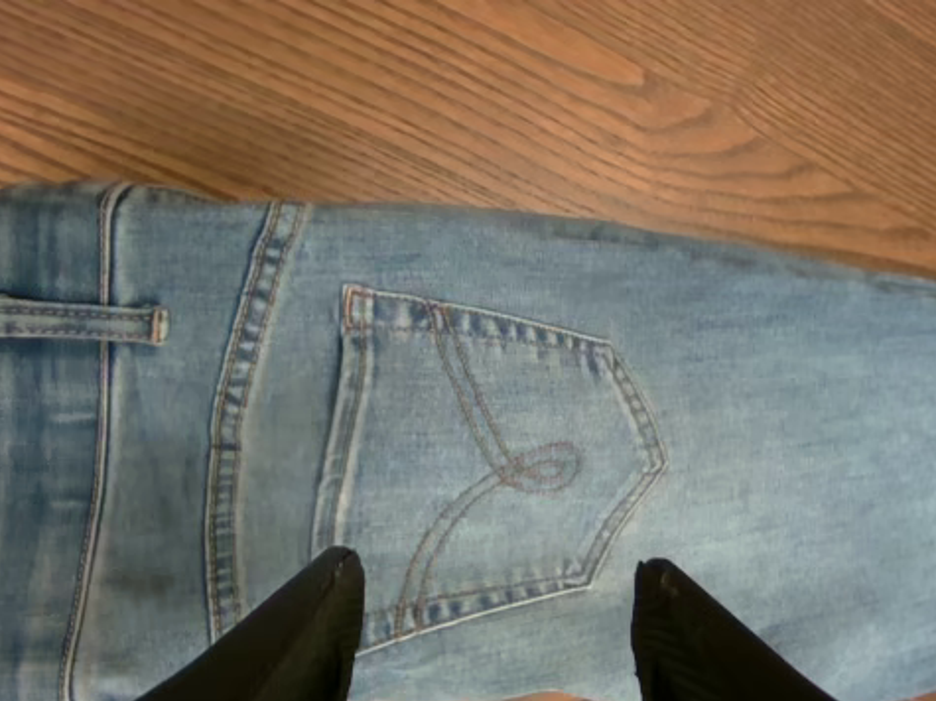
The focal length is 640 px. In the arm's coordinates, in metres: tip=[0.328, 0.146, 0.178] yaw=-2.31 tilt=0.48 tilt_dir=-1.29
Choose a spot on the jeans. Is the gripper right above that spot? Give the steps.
Jeans: pixel (515, 400)
Going straight down, the gripper lands at: (392, 424)
Gap right in the picture: about 0.051 m
Gap up in the picture: about 0.008 m
Picture right, in the arm's axes = (cos(yaw), sin(yaw)) = (cos(-2.31), sin(-2.31)) = (-0.674, -0.739)
Picture up, in the arm's axes = (-sin(yaw), cos(yaw)) = (0.739, -0.674)
Move = gap right * picture right + gap up * picture up = 0.051 * (-0.674, -0.739) + 0.008 * (0.739, -0.674) = (-0.028, -0.043) m
New position = tip + move = (0.328, 0.146) + (-0.028, -0.043) = (0.300, 0.103) m
Length of the move = sqrt((-0.028)^2 + (-0.043)^2) = 0.051 m
Lined up (within 0.02 m)? 0.051 >= 0.02, so no
